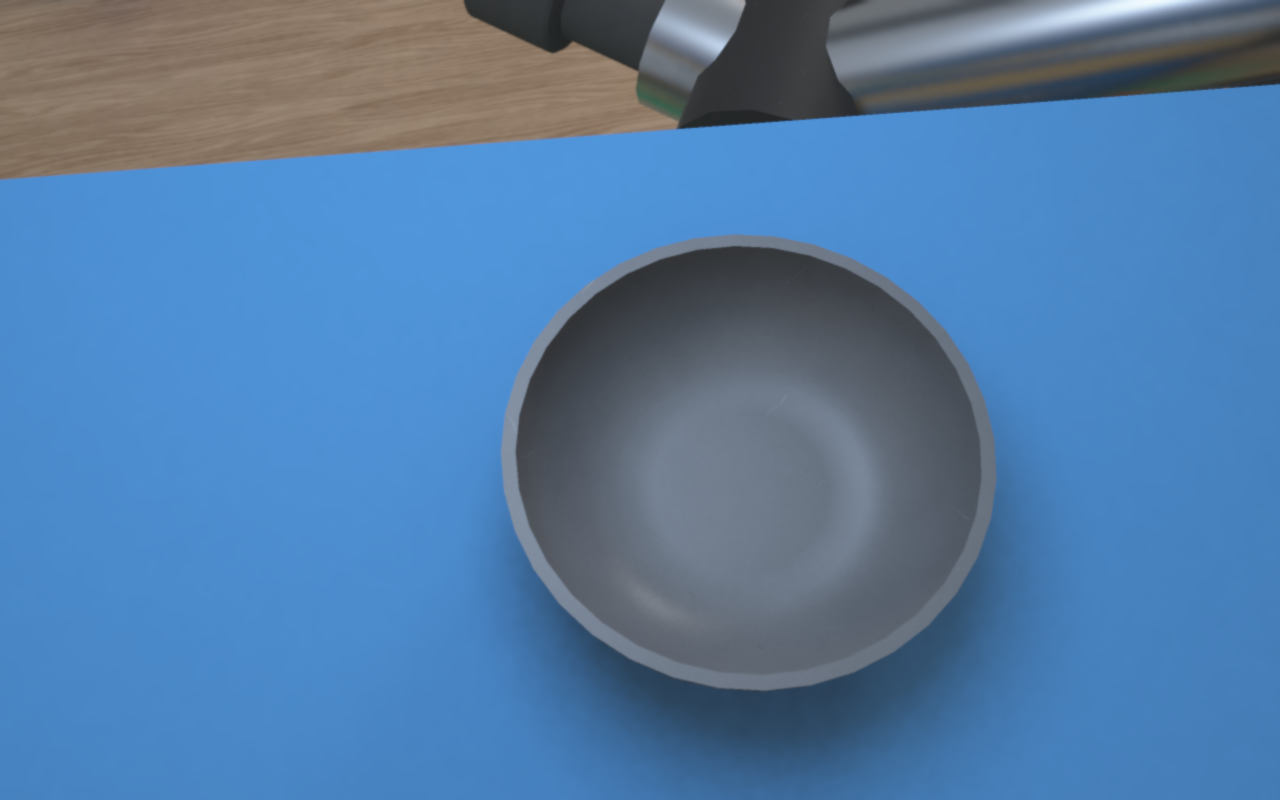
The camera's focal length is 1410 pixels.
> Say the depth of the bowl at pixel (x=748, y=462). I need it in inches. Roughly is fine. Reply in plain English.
12 in or so.
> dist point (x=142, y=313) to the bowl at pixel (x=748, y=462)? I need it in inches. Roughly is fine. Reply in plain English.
Around 6 in, point to point.
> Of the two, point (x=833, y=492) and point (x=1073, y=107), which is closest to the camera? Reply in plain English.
Point (x=833, y=492) is the nearer one.
